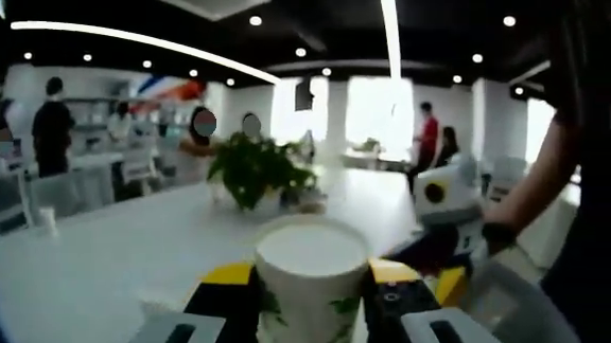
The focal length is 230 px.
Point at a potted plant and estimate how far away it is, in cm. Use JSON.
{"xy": [255, 168], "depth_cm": 70.7}
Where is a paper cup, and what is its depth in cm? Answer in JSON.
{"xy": [311, 256], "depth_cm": 9.2}
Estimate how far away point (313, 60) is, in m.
4.62
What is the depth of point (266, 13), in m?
2.72
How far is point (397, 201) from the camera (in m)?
1.08
